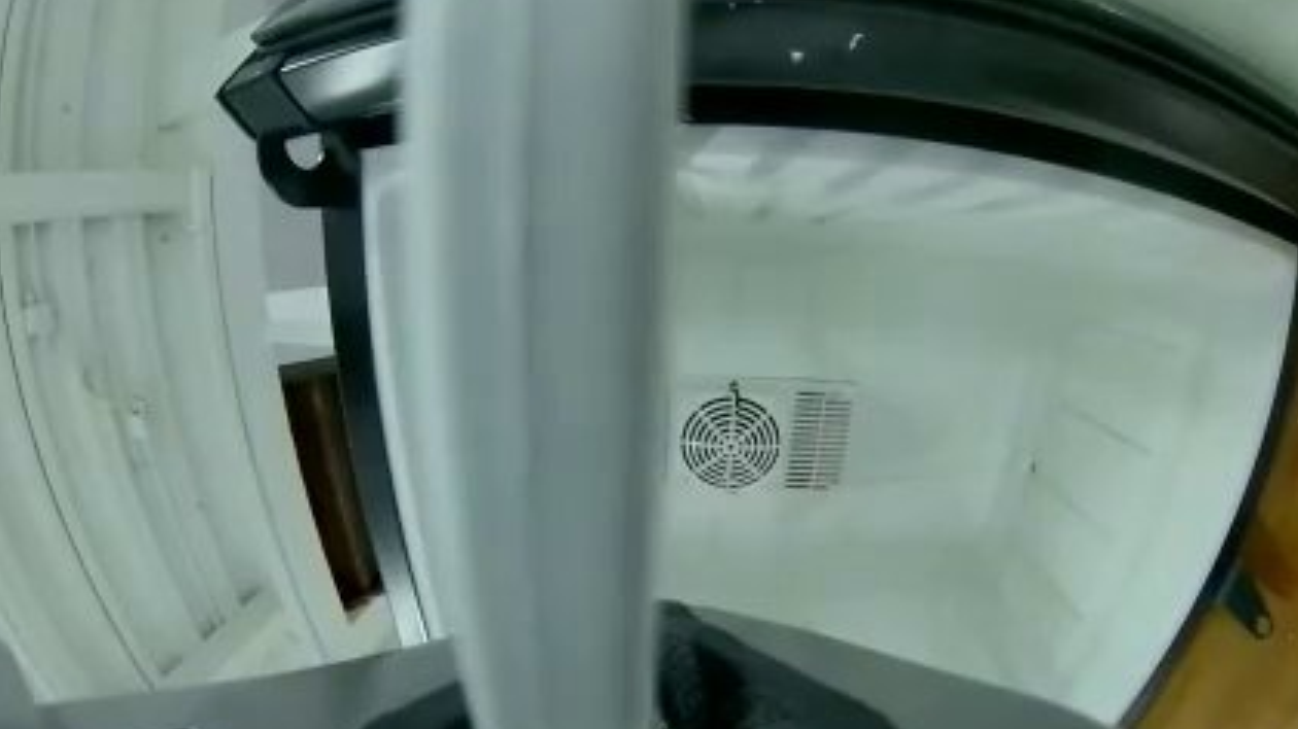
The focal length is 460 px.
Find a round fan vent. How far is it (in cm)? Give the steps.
Position in the image: (727, 437)
Edge pixels: (698, 475), (766, 407)
Size in the image = sqrt((766 - 698)^2 + (475 - 407)^2) = 96 px
Real size: about 7.6 cm
Depth = focal length * real size / size in the image = 460 * 7.6 / 96 = 36.4 cm
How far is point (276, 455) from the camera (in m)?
1.40
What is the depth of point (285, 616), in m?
1.48
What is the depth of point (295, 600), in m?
1.46
